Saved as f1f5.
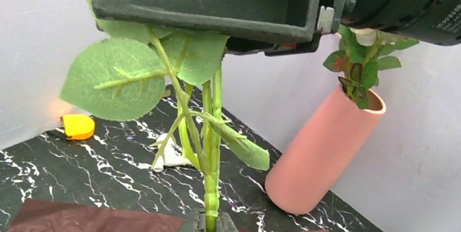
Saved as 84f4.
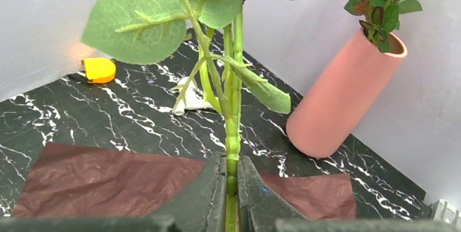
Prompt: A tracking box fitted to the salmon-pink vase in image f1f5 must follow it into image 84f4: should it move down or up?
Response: up

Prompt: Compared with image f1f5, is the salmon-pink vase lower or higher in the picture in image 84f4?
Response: higher

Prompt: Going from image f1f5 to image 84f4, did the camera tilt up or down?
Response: down

